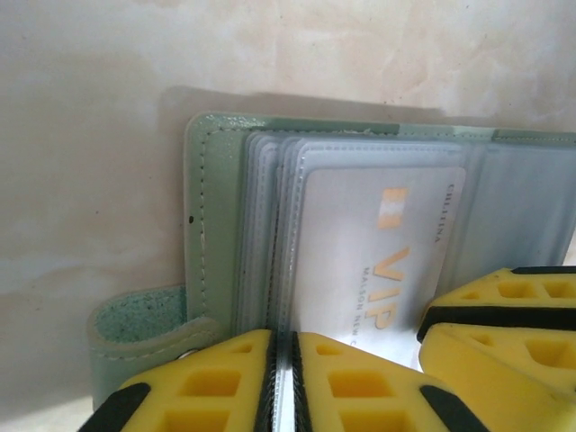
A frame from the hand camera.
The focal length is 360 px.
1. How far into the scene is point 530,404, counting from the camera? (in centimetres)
7.7 centimetres.
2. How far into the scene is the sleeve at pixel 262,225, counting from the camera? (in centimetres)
7.8 centimetres.
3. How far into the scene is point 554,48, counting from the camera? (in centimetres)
12.4 centimetres.
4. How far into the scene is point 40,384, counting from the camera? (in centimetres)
8.0 centimetres.
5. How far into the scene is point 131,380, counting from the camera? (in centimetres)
6.6 centimetres.
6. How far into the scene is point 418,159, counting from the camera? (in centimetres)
9.0 centimetres.
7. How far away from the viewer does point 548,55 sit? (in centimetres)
12.4 centimetres.
